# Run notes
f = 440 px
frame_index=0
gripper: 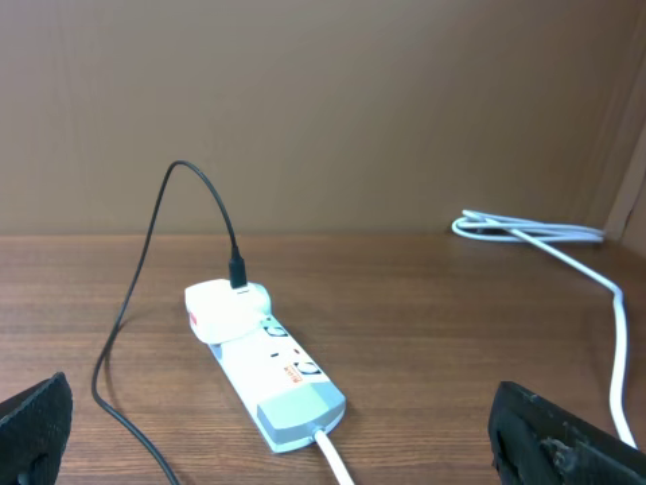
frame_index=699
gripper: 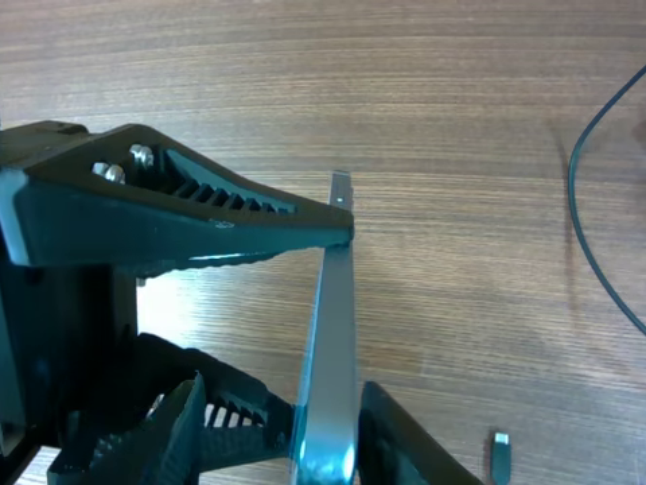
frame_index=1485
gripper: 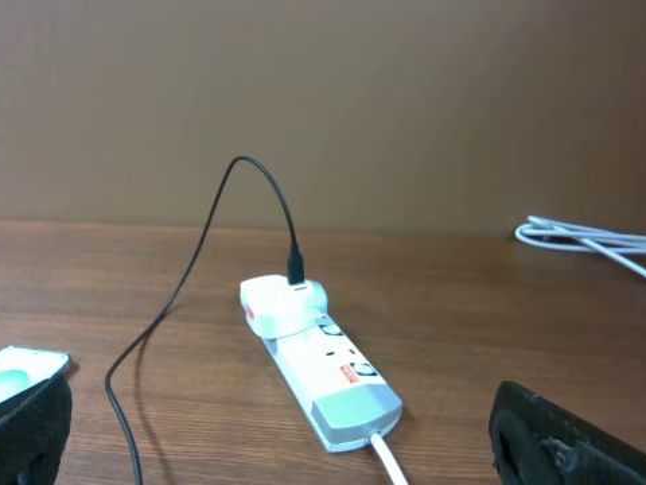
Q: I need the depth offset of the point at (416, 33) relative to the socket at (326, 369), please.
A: 20.7 centimeters
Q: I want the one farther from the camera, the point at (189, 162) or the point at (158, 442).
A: The point at (189, 162)
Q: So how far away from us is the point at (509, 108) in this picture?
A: 59.8 centimeters
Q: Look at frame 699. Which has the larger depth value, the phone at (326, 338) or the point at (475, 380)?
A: The point at (475, 380)
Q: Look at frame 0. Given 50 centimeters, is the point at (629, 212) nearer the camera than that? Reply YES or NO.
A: NO
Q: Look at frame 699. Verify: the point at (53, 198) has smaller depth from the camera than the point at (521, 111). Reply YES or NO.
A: YES
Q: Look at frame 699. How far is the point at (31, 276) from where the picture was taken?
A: 9.7 centimeters
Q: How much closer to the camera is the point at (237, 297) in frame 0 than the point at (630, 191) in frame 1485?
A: 28.7 centimeters
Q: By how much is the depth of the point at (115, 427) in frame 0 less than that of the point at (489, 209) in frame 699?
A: 4.9 centimeters
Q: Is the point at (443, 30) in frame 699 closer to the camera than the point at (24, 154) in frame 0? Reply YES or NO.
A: YES
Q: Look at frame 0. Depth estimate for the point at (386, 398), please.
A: 36.2 centimeters
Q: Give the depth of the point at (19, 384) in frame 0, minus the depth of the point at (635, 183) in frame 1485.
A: -31.9 centimeters
